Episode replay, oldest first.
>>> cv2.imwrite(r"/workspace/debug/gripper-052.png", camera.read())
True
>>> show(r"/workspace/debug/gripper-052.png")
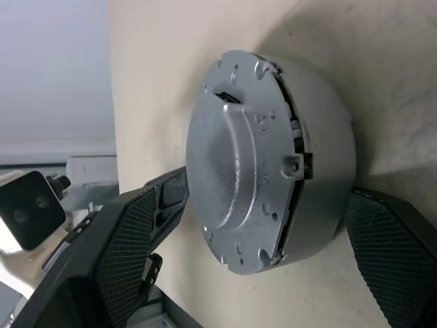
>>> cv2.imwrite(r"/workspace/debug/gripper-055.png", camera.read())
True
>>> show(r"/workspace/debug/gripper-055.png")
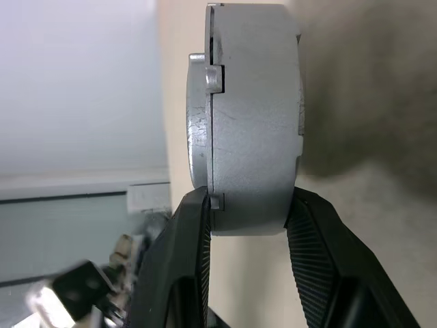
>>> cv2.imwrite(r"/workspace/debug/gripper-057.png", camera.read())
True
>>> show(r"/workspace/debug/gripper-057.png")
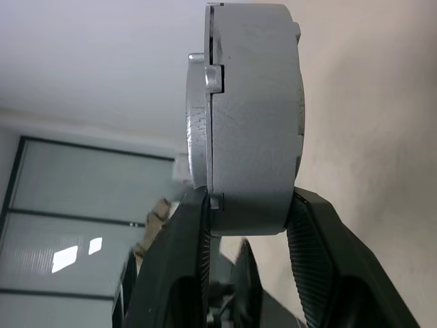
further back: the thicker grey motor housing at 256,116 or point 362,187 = point 362,187
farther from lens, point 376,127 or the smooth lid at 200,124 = point 376,127
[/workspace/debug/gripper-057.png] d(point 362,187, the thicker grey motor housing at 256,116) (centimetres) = 16.0
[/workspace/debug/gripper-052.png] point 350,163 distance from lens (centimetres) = 8.4
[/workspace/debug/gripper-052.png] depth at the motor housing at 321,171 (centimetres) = 8.0
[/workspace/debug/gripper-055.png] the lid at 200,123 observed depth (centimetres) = 8.9
